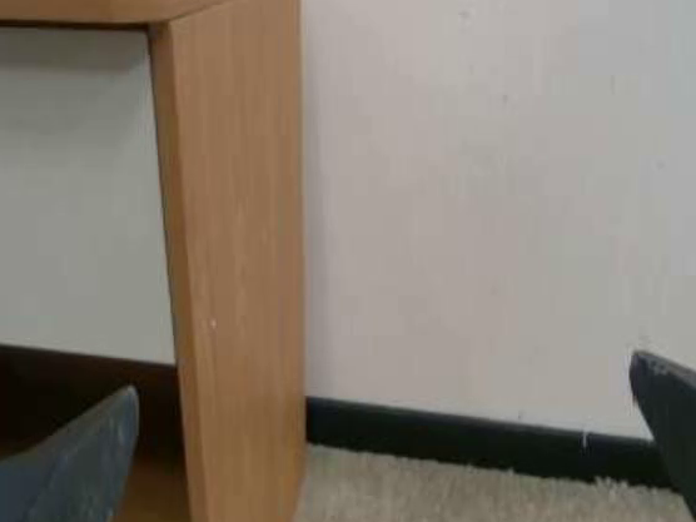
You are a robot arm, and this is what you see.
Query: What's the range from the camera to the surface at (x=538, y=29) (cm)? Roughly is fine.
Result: 64 cm.
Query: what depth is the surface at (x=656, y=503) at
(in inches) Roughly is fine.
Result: 29 in from the camera.
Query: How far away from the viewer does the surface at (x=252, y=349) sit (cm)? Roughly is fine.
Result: 50 cm, roughly.
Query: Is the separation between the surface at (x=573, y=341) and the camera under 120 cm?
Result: Yep.
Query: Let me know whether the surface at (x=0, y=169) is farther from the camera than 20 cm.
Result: Yep.
